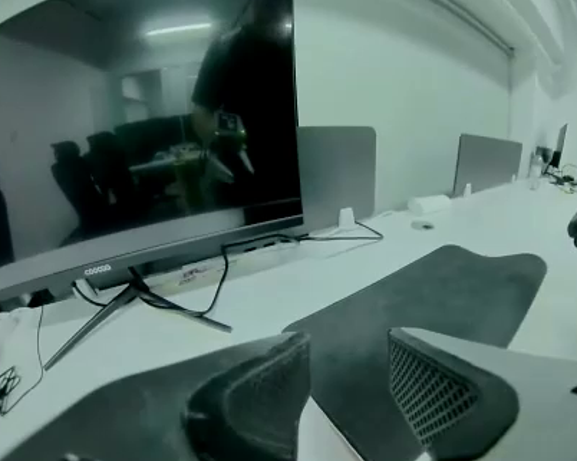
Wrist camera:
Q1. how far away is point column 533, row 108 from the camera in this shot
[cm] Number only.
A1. 80.5

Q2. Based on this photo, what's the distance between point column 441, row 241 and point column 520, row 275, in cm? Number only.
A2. 19.0

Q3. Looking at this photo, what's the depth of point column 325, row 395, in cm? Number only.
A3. 18.4

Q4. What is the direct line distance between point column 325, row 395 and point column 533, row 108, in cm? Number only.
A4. 211.0

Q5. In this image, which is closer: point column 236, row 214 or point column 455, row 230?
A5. point column 236, row 214

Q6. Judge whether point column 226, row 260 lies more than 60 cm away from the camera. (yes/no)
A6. No.

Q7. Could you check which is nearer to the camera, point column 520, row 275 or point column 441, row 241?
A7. point column 520, row 275

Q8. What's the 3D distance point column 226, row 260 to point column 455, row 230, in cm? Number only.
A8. 55.7

